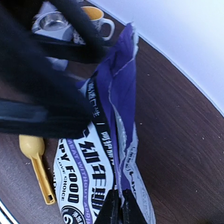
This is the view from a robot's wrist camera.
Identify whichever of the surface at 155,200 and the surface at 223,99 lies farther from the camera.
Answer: surface at 223,99
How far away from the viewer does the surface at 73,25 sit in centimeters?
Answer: 7.7
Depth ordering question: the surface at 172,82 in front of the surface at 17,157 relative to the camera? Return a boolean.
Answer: false
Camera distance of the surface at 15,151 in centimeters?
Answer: 33.2
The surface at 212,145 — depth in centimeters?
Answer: 45.2
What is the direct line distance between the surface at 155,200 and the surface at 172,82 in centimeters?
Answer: 38.6
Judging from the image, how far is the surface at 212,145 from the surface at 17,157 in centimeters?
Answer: 58.3
